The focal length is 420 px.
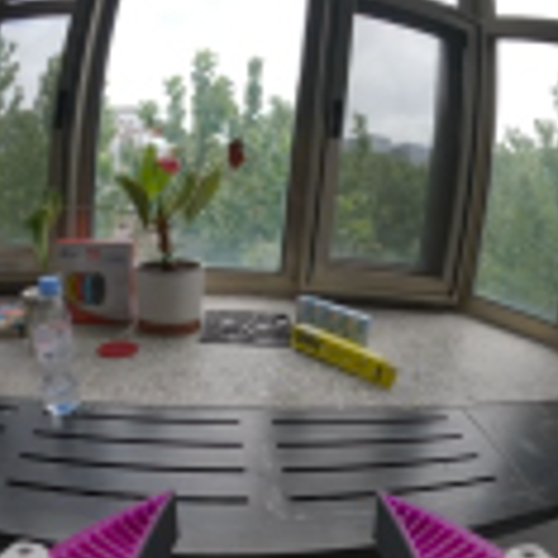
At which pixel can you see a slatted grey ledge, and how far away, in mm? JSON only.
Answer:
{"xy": [221, 445], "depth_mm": 563}

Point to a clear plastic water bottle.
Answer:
(59,350)

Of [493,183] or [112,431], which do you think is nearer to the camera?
[112,431]

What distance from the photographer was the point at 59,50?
1.075m

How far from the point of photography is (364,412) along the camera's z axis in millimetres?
687

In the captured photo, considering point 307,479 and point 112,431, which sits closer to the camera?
point 307,479

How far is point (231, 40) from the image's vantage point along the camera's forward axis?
1203 mm

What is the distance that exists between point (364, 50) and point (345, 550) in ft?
4.516

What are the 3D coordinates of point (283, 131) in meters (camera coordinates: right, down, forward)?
(0.015, -0.485, 1.304)

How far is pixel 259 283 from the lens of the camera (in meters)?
1.374

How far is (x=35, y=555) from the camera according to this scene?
0.260 feet

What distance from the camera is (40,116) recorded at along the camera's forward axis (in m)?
1.123

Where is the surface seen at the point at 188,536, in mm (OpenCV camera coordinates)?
(-100, 275, 382)

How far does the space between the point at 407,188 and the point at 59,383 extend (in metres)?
1.210

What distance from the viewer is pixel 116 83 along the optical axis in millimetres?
1179

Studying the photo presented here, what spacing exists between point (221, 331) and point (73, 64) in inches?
36.75

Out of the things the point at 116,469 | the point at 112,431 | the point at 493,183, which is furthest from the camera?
the point at 493,183

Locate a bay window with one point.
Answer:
(221, 50)

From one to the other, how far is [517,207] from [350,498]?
1.222m

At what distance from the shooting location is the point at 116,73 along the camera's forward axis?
1.171m

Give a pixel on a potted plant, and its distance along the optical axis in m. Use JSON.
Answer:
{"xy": [169, 255], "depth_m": 0.980}

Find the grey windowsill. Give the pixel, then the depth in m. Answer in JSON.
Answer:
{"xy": [412, 383], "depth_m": 0.817}
